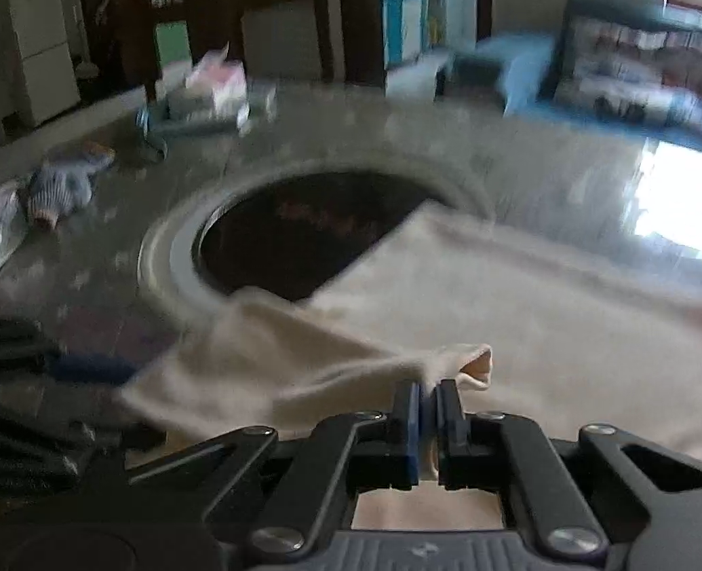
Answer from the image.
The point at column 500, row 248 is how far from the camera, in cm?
38.4 centimetres
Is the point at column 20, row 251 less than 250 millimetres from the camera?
nope
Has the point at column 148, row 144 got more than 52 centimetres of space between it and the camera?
yep
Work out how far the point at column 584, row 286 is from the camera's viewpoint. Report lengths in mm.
336 millimetres
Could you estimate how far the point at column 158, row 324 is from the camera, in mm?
356 millimetres
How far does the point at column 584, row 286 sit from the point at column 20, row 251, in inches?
21.9 inches
